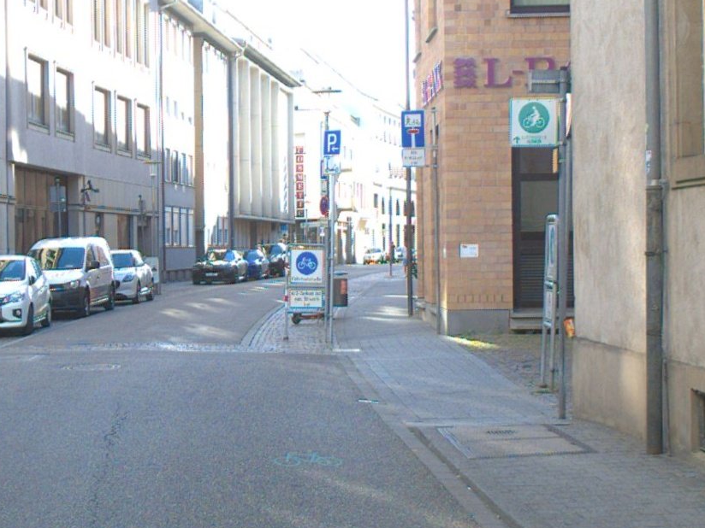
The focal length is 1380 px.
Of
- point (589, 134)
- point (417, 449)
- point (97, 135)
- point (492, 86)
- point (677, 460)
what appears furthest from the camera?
point (97, 135)

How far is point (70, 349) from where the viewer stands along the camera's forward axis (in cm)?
2168

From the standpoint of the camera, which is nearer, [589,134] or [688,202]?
[688,202]

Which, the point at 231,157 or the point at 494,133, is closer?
the point at 494,133

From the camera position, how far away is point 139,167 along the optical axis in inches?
2153

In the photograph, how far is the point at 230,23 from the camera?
77.5m

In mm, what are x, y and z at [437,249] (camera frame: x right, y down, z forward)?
(1597, -273, 26669)

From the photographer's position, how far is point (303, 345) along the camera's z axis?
23.0m

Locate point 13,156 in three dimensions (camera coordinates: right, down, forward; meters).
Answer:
(-9.61, -2.92, 38.49)

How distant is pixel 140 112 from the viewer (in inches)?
2180

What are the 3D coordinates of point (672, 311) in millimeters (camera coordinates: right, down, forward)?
(2254, 319, 10097)

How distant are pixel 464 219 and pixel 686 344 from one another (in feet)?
46.6

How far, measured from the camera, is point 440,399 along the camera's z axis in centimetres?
1450

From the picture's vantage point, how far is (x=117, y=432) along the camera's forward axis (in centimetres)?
1155

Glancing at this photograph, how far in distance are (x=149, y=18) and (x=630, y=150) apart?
47.7m

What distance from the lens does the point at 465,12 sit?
2399 cm

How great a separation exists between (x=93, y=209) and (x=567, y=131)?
36924mm

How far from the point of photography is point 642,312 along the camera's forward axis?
426 inches

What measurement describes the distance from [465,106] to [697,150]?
47.1 ft

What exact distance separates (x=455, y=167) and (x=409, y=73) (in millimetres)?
6699

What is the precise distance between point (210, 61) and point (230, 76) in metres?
5.12

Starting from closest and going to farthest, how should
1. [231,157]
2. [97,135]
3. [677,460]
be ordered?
[677,460]
[97,135]
[231,157]

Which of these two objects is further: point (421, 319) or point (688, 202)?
point (421, 319)
